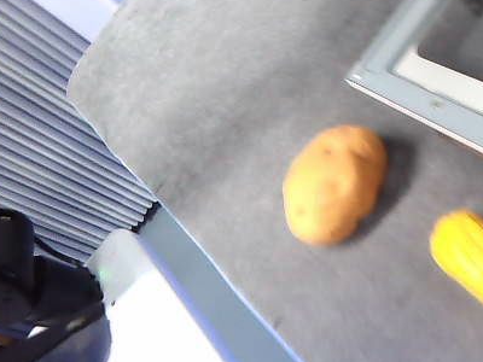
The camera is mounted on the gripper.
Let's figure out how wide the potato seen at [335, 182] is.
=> I'd put it at 6.7 centimeters.
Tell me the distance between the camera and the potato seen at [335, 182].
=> Looks like 36.9 centimeters.
